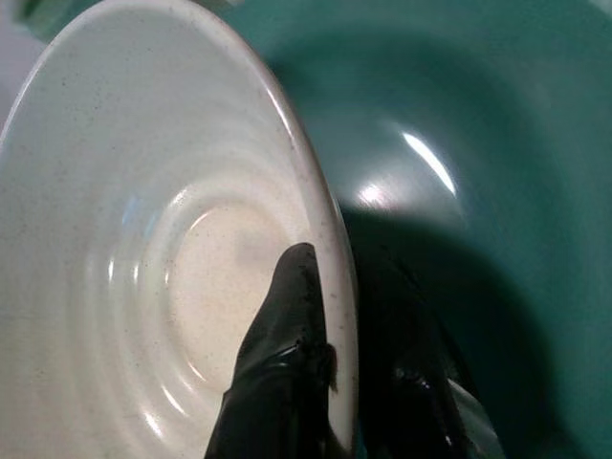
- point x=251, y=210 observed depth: 12.5 centimetres
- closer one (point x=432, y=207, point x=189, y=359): point x=432, y=207
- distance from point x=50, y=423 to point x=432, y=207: 16.0 centimetres
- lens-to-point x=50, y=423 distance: 14.7 centimetres
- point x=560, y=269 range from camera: 9.4 centimetres
